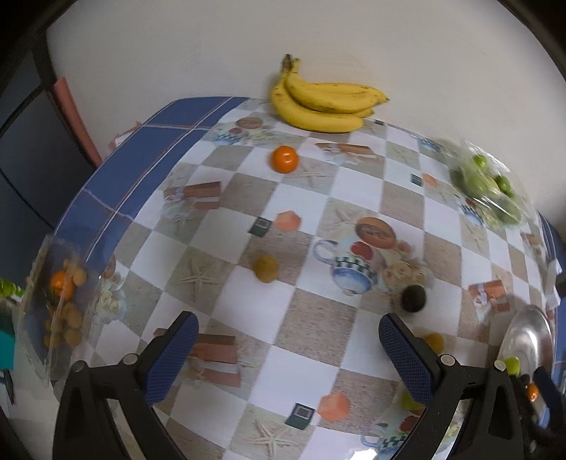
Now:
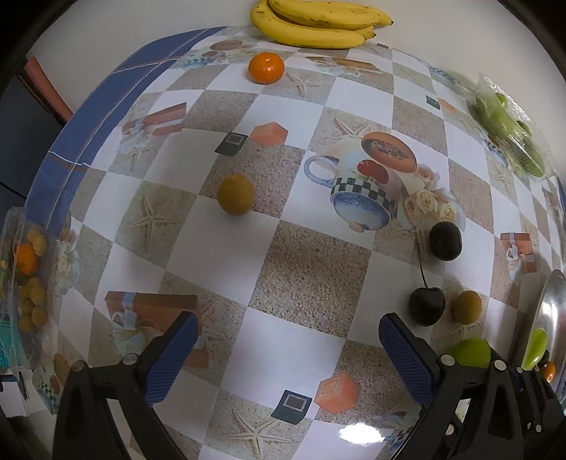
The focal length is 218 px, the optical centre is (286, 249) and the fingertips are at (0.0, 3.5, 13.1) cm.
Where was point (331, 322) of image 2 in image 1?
[329, 356]
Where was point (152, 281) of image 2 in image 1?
[199, 323]
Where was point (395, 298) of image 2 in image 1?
[375, 340]
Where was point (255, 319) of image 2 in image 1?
[277, 353]
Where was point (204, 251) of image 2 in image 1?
[241, 306]
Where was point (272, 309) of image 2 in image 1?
[289, 347]
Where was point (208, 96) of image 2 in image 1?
[239, 179]
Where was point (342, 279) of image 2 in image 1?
[337, 327]
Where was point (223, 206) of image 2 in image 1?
[256, 276]
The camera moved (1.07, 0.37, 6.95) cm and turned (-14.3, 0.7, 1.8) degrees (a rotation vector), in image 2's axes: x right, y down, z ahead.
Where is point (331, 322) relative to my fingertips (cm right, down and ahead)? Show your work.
Match in image 1: (329, 356)
Lens distortion: too large to triangulate
Depth ≈ 13.0 cm
Right of the camera ≈ 2.8 cm
Down from the camera ≈ 4.6 cm
From the fingertips = (right, down, depth) - fingertips = (2.8, 4.6, 13.0) - (0.0, 3.5, 13.1) = (2.8, 1.1, -0.1) cm
Between the fingers? maybe
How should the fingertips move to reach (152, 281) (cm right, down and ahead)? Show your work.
Match in image 1: (199, 323)
Lens distortion: too large to triangulate
Depth ≈ 13.7 cm
Right of the camera ≈ -9.9 cm
Down from the camera ≈ 2.4 cm
From the fingertips = (right, down, depth) - fingertips = (-9.9, 2.4, 13.7) - (0.0, 3.5, 13.1) = (-9.9, -1.1, 0.6) cm
Between the fingers? no
